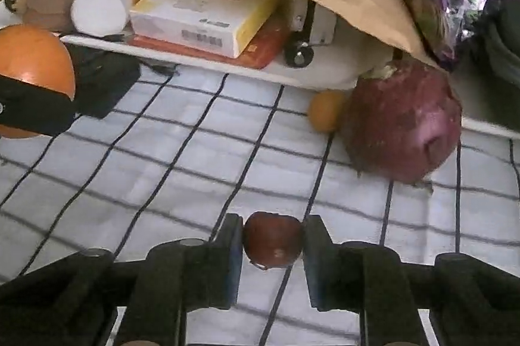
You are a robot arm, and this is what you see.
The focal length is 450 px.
[request] Would the big dark purple-red fruit seen at [401, 120] lead if the small dark red fruit seen at [273, 239] and the big dark purple-red fruit seen at [401, 120] got reeled in toward the camera together?
(A) yes (B) no
[reply] B
[request] To bring the big dark purple-red fruit seen at [401, 120] horizontally closer to the small dark red fruit seen at [273, 239], is moving it leftward in the image the wrong way?
(A) no (B) yes
[reply] A
[request] Suppose the big dark purple-red fruit seen at [401, 120] stays put and the small dark red fruit seen at [273, 239] is blown away from it. Would the small dark red fruit seen at [273, 239] drift to the right in the photo?
(A) no (B) yes
[reply] A
[request] Does the small dark red fruit seen at [273, 239] miss out on being the less distant of it and the small orange fruit seen at [326, 110] from the lens?
(A) yes (B) no
[reply] B
